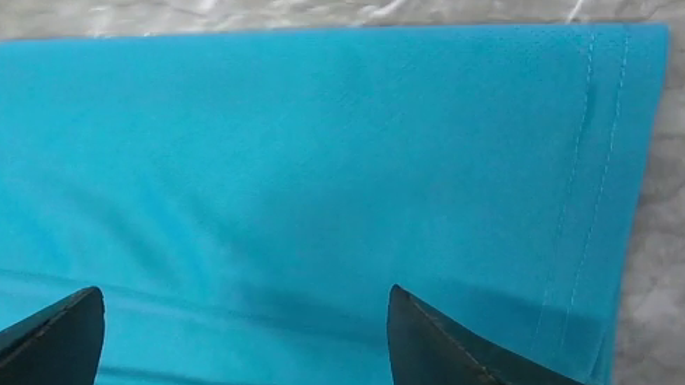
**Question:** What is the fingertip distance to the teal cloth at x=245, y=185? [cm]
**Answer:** The teal cloth at x=245, y=185 is 6.1cm away.

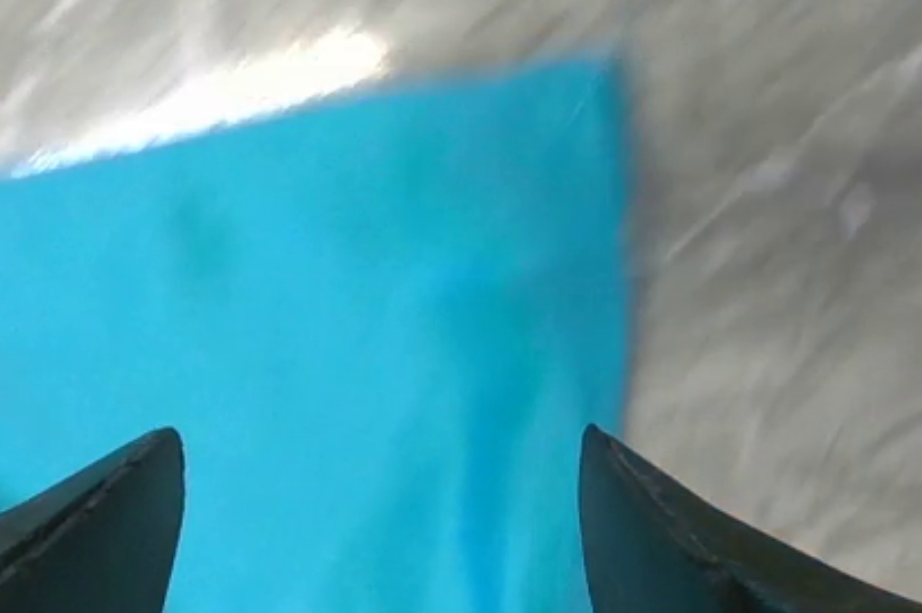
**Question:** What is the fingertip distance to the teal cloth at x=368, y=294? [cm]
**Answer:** The teal cloth at x=368, y=294 is 8.3cm away.

